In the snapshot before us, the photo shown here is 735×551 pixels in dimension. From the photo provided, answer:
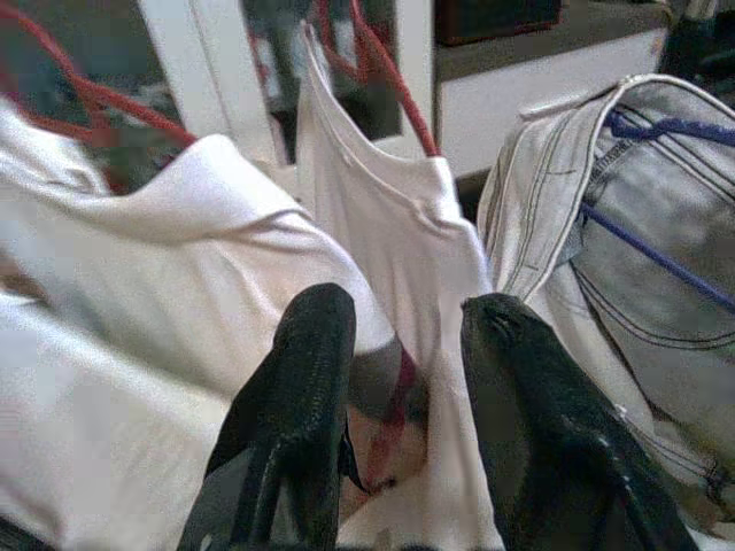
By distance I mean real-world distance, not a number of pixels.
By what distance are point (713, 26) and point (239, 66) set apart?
1.818ft

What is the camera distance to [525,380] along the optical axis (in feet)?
0.222

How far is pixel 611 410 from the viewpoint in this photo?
2.47 inches

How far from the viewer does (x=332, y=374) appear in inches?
2.76

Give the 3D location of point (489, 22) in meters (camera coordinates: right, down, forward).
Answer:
(0.212, -0.464, 0.839)

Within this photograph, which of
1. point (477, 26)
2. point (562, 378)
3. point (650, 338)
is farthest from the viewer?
point (477, 26)

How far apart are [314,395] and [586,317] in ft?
1.220

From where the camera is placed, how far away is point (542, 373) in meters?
0.067

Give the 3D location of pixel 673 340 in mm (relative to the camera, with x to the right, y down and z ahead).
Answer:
(223, 46, 345)

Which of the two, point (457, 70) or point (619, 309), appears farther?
point (457, 70)

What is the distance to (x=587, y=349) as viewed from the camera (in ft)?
1.286

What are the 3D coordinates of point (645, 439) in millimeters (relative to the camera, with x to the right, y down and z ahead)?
(229, 135, 390)

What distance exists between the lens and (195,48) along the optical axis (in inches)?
24.52

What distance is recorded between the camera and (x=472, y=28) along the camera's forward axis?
0.834 m

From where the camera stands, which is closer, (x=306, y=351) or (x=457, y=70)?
(x=306, y=351)

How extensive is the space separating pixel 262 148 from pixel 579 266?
53.7cm

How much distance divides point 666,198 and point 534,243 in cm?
10.2

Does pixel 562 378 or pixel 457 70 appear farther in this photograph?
pixel 457 70

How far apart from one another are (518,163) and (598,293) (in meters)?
0.132

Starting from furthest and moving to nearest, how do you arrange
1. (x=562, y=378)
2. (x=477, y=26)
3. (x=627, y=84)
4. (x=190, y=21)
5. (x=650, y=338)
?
(x=477, y=26), (x=190, y=21), (x=650, y=338), (x=627, y=84), (x=562, y=378)

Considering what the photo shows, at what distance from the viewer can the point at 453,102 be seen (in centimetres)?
89.3

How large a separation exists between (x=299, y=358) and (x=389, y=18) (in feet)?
2.555

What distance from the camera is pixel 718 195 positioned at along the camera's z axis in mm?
293
